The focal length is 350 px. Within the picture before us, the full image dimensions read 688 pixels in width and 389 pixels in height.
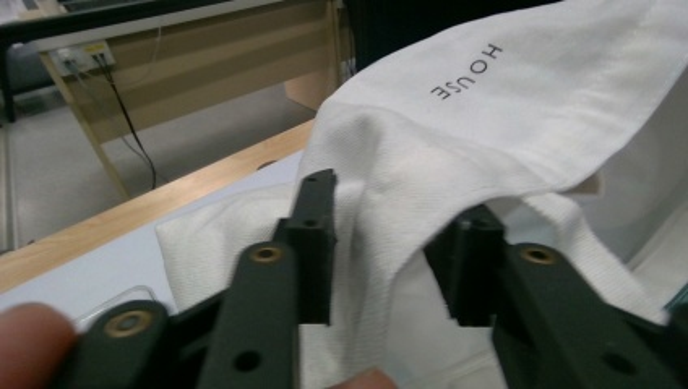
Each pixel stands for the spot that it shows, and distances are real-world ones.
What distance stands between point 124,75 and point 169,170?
63.2cm

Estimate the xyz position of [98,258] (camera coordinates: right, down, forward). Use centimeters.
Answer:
(-25.5, 6.6, 36.3)

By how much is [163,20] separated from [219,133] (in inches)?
34.48

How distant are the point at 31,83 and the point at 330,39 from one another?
215.7 cm

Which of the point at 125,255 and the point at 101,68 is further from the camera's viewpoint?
the point at 101,68

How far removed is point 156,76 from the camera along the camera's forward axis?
4.448 feet

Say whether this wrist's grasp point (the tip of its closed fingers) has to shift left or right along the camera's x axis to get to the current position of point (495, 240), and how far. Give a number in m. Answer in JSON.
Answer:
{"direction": "right", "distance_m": 0.024}

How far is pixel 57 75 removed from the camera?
1.17 metres

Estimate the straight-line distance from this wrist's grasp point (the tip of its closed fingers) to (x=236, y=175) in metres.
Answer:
0.41

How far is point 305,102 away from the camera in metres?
2.28

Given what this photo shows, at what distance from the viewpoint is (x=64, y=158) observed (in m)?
1.98

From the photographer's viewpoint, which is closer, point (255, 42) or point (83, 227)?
point (83, 227)

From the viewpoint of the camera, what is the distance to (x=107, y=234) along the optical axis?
1.348 ft

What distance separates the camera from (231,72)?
5.073 ft

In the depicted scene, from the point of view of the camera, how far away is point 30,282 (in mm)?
346

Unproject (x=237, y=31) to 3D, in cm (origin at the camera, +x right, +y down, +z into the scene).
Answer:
(-44.8, -69.1, 148.3)

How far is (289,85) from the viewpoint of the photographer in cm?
234.3

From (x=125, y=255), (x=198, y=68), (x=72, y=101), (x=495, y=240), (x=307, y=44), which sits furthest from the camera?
(x=307, y=44)

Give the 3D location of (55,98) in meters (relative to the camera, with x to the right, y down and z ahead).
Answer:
(-2.272, -0.765, 2.759)

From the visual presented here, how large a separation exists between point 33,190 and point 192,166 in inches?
30.31

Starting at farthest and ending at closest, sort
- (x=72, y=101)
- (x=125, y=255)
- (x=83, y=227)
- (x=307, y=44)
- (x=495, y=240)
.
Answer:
(x=307, y=44) → (x=72, y=101) → (x=83, y=227) → (x=125, y=255) → (x=495, y=240)

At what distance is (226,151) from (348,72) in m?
0.80

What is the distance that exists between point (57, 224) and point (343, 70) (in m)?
1.54

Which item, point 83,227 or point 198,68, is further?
point 198,68

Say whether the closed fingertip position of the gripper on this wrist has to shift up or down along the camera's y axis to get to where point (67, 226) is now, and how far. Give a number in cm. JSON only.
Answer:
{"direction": "down", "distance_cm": 12.8}

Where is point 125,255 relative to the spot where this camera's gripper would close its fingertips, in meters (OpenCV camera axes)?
(-0.235, 0.055, 0.249)

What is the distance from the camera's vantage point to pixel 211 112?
7.684 ft
